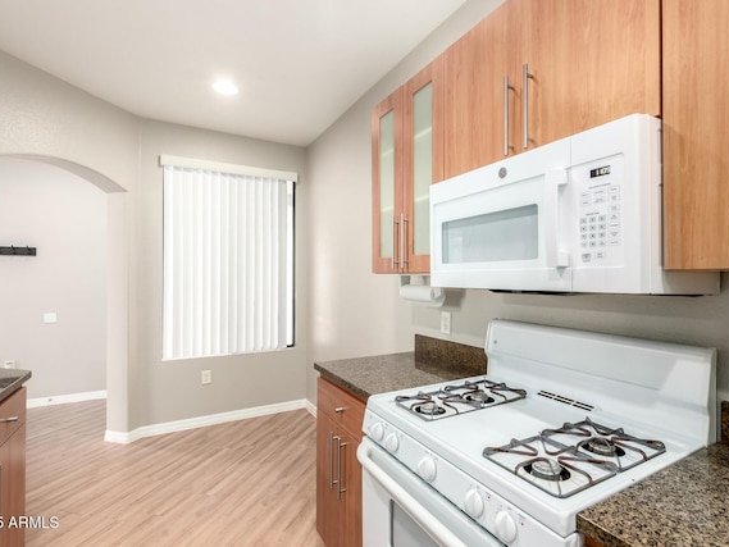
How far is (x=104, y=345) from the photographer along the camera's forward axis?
4.26 m

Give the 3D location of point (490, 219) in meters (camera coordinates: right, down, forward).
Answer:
(0.40, -0.17, 1.26)

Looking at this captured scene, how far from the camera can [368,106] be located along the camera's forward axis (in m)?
2.79

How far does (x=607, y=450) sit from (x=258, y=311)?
3269 mm

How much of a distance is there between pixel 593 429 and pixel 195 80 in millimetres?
2868

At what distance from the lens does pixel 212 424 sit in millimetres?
3569

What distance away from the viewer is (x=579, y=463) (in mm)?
919

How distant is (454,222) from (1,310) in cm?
453

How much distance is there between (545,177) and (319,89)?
214cm

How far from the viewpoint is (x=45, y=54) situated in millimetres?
2348

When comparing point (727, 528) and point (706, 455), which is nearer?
point (727, 528)

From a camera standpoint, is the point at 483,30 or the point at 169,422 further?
the point at 169,422

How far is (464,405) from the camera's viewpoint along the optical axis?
133 centimetres

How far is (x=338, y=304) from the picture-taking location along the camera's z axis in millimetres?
3263

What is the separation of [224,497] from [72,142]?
2.48 m

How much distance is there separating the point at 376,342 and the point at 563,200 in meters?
1.87

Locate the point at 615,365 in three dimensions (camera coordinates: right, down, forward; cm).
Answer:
(74, 27, 115)

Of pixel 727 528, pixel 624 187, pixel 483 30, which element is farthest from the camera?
pixel 483 30

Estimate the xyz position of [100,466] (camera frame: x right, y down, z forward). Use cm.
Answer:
(-181, 133, 282)

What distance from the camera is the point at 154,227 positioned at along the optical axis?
11.0ft

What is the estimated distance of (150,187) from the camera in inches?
131

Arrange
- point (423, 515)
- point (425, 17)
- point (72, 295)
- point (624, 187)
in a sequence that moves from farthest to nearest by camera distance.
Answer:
point (72, 295), point (425, 17), point (423, 515), point (624, 187)

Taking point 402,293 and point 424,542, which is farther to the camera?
point 402,293
